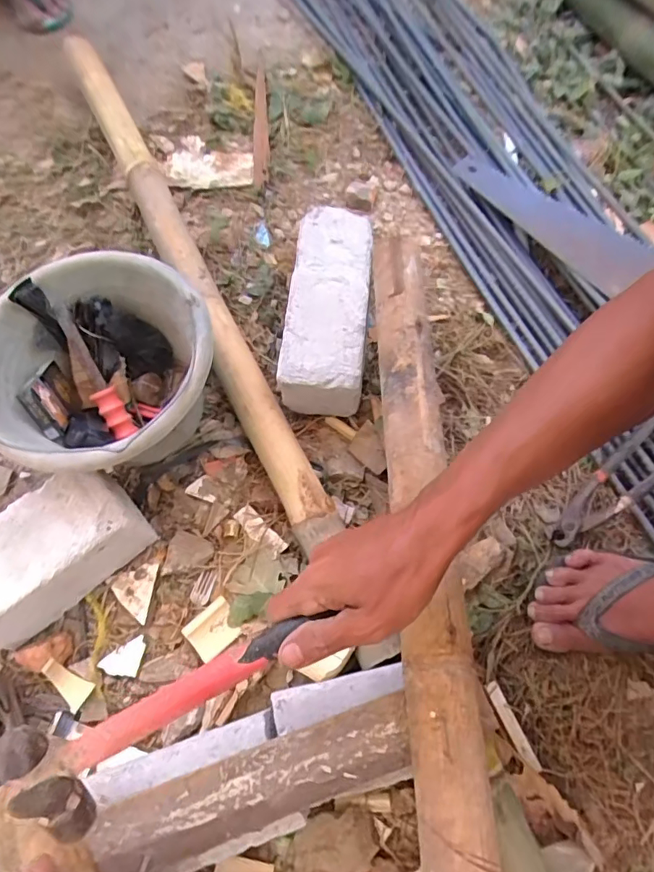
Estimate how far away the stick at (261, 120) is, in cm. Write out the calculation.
Opposite edges: (260, 67), (262, 187)
Physical span ≈ 20.4 cm
Span in pixels = √((262 − 260)² + (187 − 67)²) = 120 px
Focal length ≈ 510 px
Depth = focal length × physical span / span in pixels = 510 × 20.4 / 120 = 86.7 cm
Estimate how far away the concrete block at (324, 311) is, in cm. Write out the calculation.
Opposite edges: (333, 206), (316, 414)
Physical span ≈ 27.2 cm
Span in pixels = √((333 − 316)² + (414 − 206)²) = 209 px
Depth = focal length × physical span / span in pixels = 510 × 27.2 / 209 = 66.4 cm
